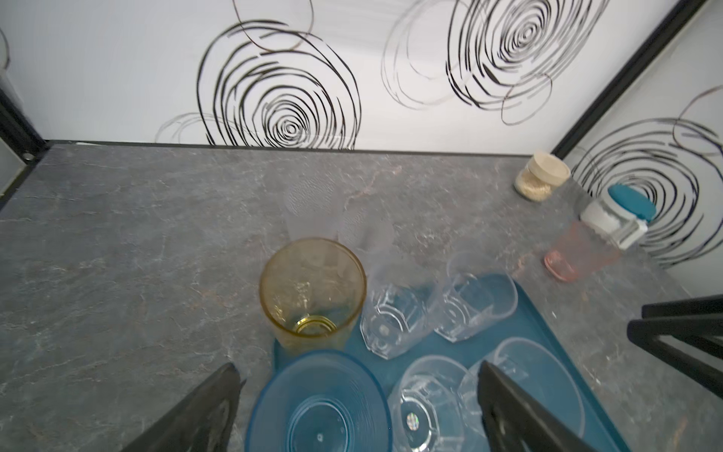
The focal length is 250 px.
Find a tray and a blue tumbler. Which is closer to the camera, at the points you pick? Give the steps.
Tray: pixel (525, 324), depth ≈ 37.5 cm
Blue tumbler: pixel (320, 410), depth ≈ 26.5 cm
Comparison: 26.5 < 37.5
Answer: blue tumbler
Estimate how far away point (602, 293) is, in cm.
44.6
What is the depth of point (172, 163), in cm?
44.1
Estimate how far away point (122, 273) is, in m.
0.32
